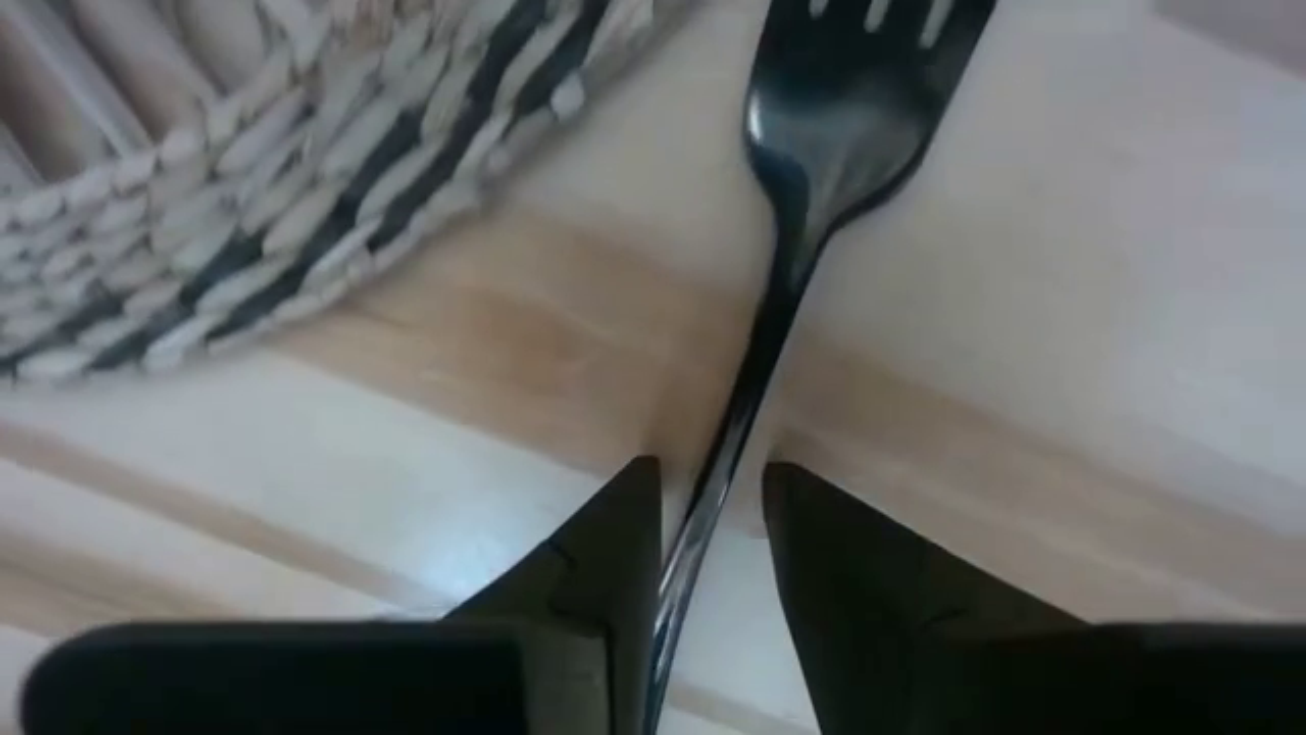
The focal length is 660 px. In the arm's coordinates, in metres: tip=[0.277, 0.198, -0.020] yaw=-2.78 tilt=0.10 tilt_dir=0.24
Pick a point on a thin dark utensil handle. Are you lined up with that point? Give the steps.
Thin dark utensil handle: at (678, 584)
Going straight down, the gripper lands at: (719, 480)
Offset right in the picture ~ -0.006 m
Offset up in the picture ~ -0.021 m
Picture right, in the arm's axes = (cos(yaw), sin(yaw)) = (cos(-2.78), sin(-2.78)) = (-0.935, -0.354)
Picture up, in the arm's axes = (-sin(yaw), cos(yaw)) = (0.354, -0.935)
Move = offset right * picture right + offset up * picture up = -0.006 * (-0.935, -0.354) + (-0.021) * (0.354, -0.935) = (-0.002, 0.022) m
Goal = tip + move = (0.277, 0.198) + (-0.002, 0.022) = (0.275, 0.220) m
Length of the move = sqrt((-0.002)**2 + 0.022**2) = 0.022 m
Lined up (within 0.02 m)? 0.022 >= 0.02, so no
